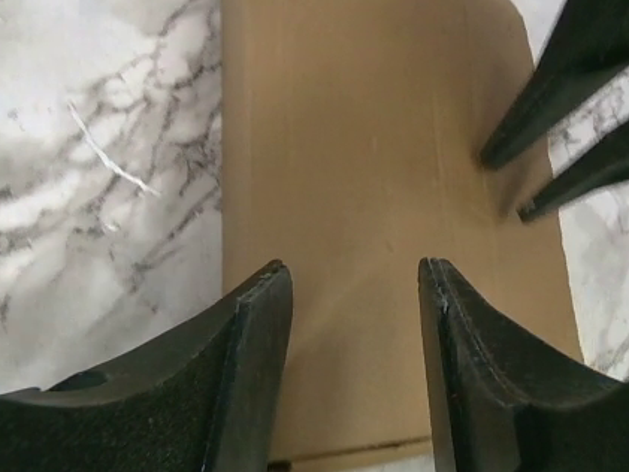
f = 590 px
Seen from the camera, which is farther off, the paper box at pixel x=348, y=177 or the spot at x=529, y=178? the spot at x=529, y=178
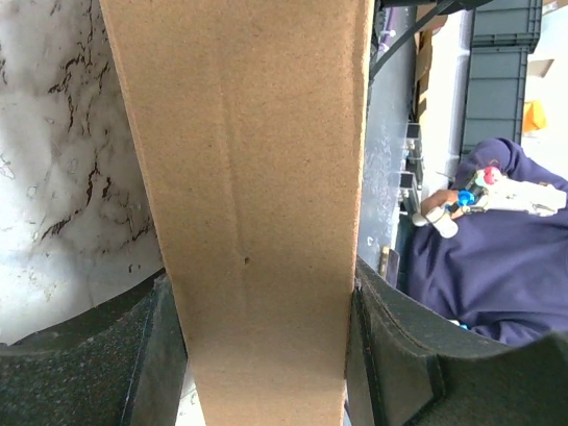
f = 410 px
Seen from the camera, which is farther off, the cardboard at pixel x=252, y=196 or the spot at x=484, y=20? the spot at x=484, y=20
